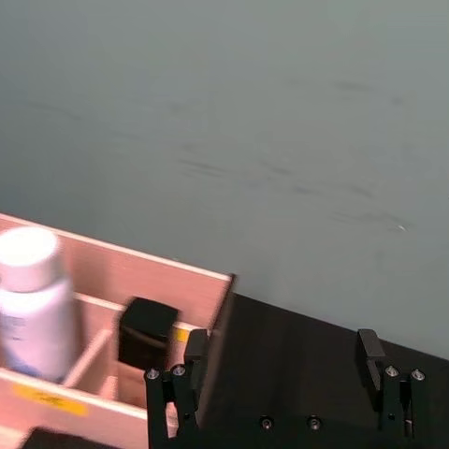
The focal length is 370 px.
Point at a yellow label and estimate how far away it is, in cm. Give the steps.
Pixel: (29, 393)
Endpoints: (13, 388), (87, 411)
Size in the image = sqrt((87 - 13)^2 + (411 - 388)^2) = 77 px
Physical size: about 5.0 cm
Depth = focal length * physical size / size in the image = 370 * 5.0 / 77 = 24.0 cm
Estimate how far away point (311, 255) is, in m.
0.465
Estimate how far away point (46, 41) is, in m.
0.406
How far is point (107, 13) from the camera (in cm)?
37.8
